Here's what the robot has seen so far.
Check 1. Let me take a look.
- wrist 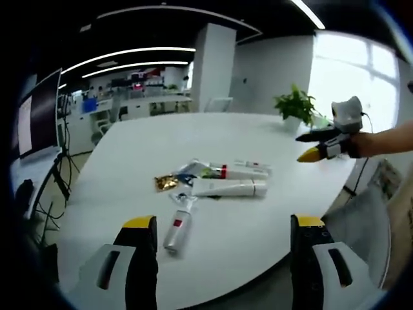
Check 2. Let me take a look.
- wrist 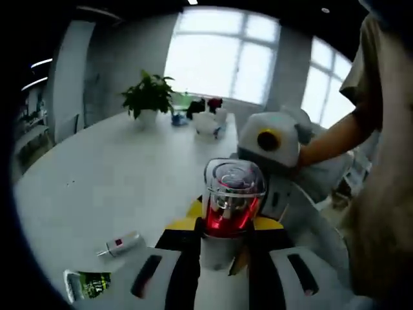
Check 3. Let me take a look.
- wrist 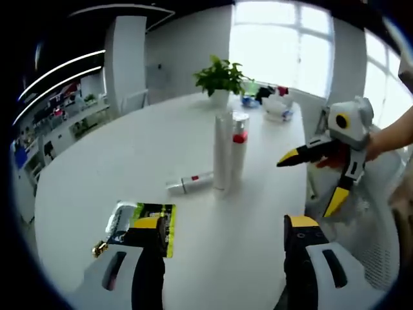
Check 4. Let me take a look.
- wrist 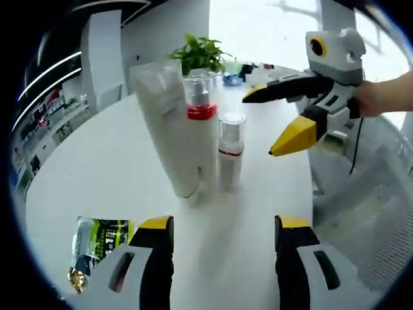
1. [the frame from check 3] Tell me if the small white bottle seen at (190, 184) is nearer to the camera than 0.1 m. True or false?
False
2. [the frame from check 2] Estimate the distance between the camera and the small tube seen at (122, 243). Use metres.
0.172 m
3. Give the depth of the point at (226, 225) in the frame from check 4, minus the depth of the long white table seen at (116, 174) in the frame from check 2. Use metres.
-0.192 m
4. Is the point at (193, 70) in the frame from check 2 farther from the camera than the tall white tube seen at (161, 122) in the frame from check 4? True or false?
True
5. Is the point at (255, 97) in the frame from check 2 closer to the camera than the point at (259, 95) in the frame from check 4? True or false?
False
